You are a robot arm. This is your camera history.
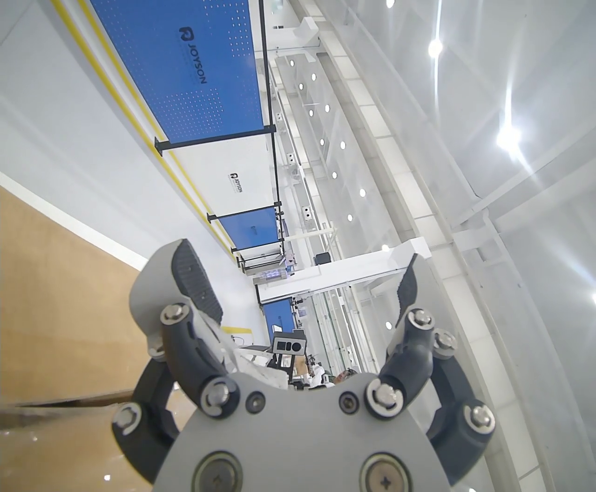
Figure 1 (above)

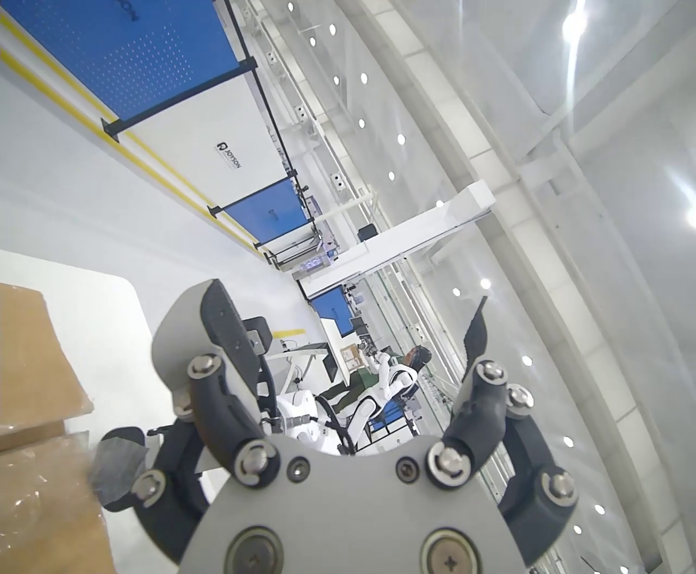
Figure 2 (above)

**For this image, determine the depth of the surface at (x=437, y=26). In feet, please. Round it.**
Approximately 16 ft

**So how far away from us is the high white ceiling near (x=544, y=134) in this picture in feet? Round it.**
Approximately 13 ft

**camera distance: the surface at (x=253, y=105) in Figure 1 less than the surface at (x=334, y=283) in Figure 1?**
Yes

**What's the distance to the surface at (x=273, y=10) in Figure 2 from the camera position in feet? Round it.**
Approximately 21 ft

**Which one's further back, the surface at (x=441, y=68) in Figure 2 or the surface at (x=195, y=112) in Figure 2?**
The surface at (x=441, y=68) in Figure 2

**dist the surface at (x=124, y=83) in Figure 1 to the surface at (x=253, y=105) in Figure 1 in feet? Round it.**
Approximately 3 ft

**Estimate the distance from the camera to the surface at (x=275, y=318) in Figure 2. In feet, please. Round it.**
Approximately 12 ft

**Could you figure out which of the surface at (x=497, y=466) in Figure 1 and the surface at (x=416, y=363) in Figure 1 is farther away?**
The surface at (x=497, y=466) in Figure 1

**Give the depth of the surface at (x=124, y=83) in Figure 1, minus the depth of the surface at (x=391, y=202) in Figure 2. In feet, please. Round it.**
-18 ft

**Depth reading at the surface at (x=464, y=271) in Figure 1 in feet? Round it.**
Approximately 16 ft

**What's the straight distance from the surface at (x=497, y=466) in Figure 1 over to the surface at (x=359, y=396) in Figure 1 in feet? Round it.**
Approximately 25 ft

